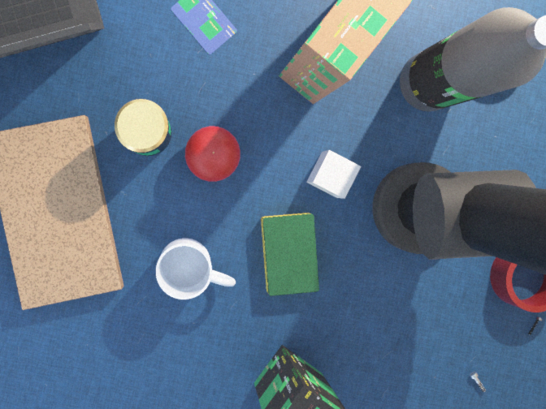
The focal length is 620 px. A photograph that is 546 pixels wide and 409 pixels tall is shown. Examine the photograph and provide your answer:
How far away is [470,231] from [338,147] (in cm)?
29.6

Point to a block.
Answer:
[333, 174]

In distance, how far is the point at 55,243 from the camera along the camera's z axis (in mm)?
838

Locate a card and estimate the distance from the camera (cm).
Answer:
[205,23], 88.0 cm

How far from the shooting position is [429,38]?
923 millimetres

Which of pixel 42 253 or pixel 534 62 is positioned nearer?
pixel 534 62

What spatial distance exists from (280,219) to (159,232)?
176mm

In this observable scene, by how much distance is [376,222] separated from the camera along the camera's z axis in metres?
0.910

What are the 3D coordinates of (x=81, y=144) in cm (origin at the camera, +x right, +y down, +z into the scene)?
(-26.3, -8.2, 83.7)

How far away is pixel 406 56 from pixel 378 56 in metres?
0.043

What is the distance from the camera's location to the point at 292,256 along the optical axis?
2.881 ft

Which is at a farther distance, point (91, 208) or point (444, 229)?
point (91, 208)

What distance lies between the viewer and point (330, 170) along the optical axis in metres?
0.861

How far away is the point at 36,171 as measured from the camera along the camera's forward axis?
2.726 feet

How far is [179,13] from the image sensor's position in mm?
875

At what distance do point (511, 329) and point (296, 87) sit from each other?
0.490 meters

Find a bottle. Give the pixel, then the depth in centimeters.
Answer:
(480, 59), 68.2 centimeters

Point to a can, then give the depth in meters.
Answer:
(143,127), 0.756 meters

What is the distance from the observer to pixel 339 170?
2.830ft

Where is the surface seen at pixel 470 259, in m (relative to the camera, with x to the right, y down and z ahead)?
(0.296, 0.082, 0.944)

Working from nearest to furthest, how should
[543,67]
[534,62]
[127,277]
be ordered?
[534,62] < [127,277] < [543,67]
